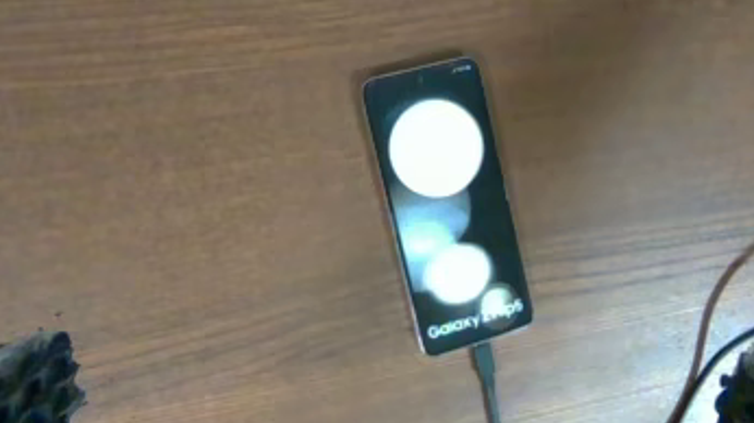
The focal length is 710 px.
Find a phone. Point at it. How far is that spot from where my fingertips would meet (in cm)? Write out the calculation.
Where the fingertips would meet: at (408, 383), depth ≈ 9.5 cm
Phone: at (426, 101), depth ≈ 40.8 cm
Forward = object depth - fingertip depth = 40.8 - 9.5 = 31.3 cm
Right of the fingertips ≈ 0.7 cm
Down from the fingertips ≈ -5.2 cm
Distance = √(forward² + right² + down²) = √(31.3² + 0.7² + (-5.2)²) = 31.7 cm
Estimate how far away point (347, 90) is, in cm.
40.6
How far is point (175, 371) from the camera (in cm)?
38.1
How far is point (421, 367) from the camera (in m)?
0.413
